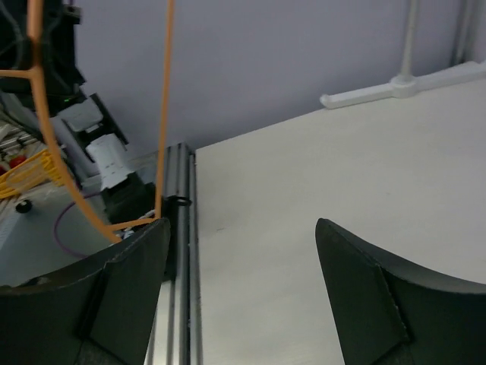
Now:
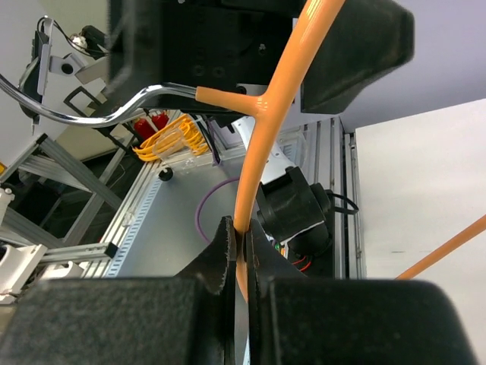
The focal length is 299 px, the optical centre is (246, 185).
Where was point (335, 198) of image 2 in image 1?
[178, 201]
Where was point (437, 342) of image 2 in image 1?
on the gripper
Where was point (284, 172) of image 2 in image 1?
[126, 178]
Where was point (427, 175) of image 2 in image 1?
[241, 176]
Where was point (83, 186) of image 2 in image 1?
out of view
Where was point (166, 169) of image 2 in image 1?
[25, 202]
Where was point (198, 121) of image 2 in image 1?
[57, 151]
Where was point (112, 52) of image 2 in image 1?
moved
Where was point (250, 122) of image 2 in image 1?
[100, 144]
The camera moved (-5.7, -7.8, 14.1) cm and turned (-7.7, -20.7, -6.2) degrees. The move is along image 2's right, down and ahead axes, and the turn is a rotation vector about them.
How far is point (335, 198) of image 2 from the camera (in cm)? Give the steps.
Same point in image 1: (178, 201)
Lens distortion: small
With the camera's turn undone = (178, 201) rotated by (7.7, 20.7, 6.2) degrees = (288, 159)
Parallax in x = 288 - 335 = -47 px
Pixels from centre = 288 - 246 = 42 px
Depth = (focal length * move right - pixels from centre * move ahead) / parallax = (299 * (-5.7) - 42 * 14.1) / (-47) = (-1704.3 - 592.2) / (-47) = -2296.5 / (-47) = 48.9 cm
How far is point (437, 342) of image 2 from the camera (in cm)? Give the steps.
Same point in image 1: it moves with the camera, so can't triangulate
Depth by eye ≈ 3.0 cm
